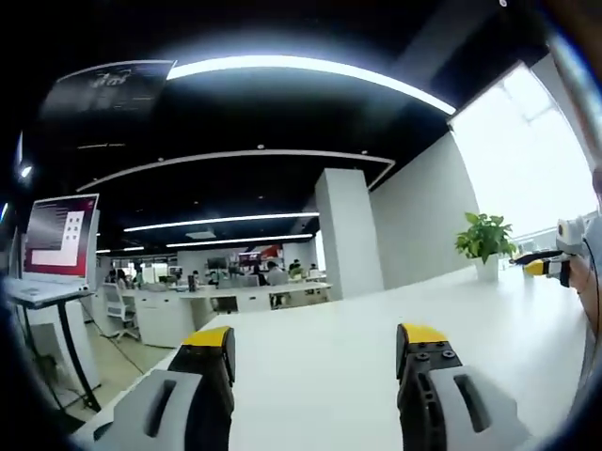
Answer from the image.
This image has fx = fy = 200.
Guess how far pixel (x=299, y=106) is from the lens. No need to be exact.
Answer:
170 cm
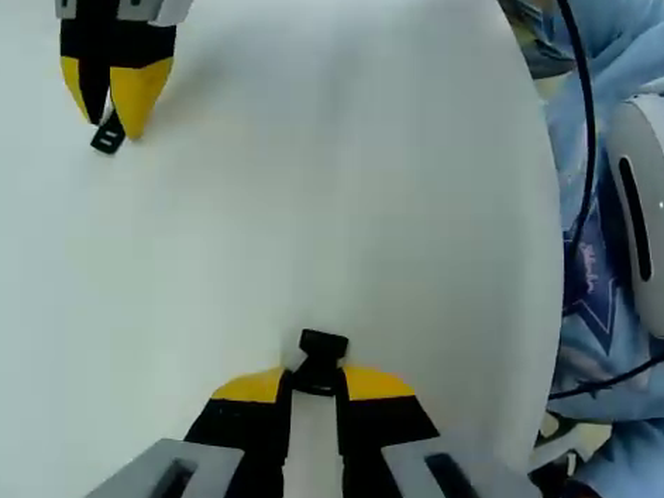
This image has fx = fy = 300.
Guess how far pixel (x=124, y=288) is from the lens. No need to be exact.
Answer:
12 cm
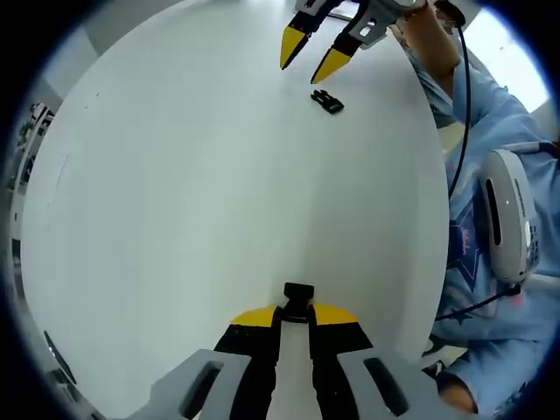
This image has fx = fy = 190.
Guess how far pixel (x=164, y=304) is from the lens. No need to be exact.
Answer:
11 cm
